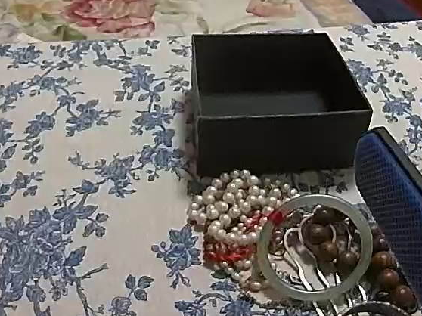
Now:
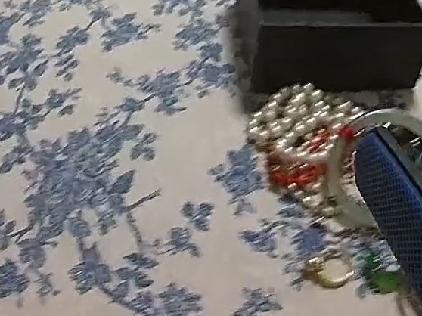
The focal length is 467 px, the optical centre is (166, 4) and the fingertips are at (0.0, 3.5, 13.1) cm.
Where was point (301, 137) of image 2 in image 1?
[236, 219]
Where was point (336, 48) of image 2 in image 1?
[275, 136]
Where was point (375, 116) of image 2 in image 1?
[308, 199]
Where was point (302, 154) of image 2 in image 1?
[234, 235]
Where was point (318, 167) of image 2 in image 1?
[250, 246]
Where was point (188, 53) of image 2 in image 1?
[143, 138]
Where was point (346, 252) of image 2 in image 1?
out of view
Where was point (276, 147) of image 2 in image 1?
[212, 228]
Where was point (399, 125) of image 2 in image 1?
[330, 207]
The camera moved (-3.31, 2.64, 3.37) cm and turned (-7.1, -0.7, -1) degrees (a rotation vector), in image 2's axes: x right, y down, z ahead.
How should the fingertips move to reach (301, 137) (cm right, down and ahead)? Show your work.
In image 1: (236, 219)
Lens distortion: large, but it has little effect on this depth
Corrected for the turn = (236, 219) rotated by (7.1, 0.7, 1) degrees = (235, 154)
Disparity in x = 235 − 301 = -66 px
Pixels from centre = 235 − 166 = 69 px
Depth = (focal length × move right − pixels from centre × move ahead) ÷ disparity = (467 × (-3.31) − 69 × 3.37) ÷ (-66) = (-1545.77 − 232.53) ÷ (-66) = -1778.3 ÷ (-66) = 26.9 cm
Right of the camera ≈ 8.3 cm
Down from the camera ≈ 8.2 cm
Offset = (right, down, depth) − fingertips = (8.3, 8.2, 26.9) − (0.0, 3.5, 13.1) = (8.3, 4.7, 13.8) cm
Between the fingers? no
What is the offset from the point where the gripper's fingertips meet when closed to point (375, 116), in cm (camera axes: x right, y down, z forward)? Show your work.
In image 1: (308, 199)
Lens distortion: too large to triangulate
Depth ≈ 24.7 cm
Right of the camera ≈ 12.2 cm
Down from the camera ≈ 6.6 cm
Offset = (right, down, depth) − fingertips = (12.2, 6.6, 24.7) − (0.0, 3.5, 13.1) = (12.2, 3.1, 11.6) cm
Between the fingers? no
